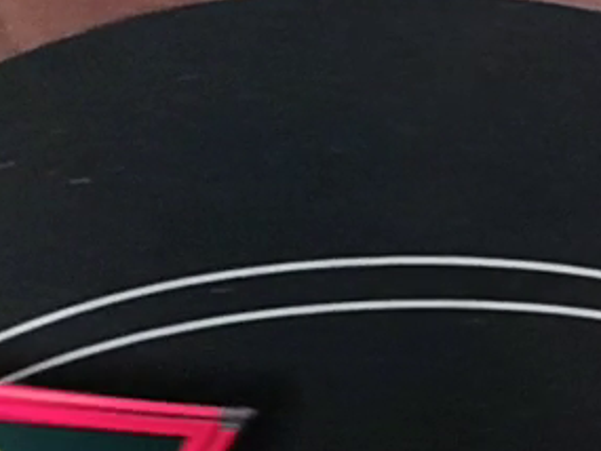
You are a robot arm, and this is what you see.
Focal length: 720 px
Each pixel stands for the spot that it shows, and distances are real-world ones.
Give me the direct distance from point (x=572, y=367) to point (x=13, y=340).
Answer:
8.7 centimeters
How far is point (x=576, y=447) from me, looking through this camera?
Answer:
9.7 centimeters
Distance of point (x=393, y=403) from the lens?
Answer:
10.1 centimeters
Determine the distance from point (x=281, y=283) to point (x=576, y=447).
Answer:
5.0 centimeters
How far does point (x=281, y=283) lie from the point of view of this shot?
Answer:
10.6 centimeters
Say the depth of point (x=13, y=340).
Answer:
10.8 centimeters
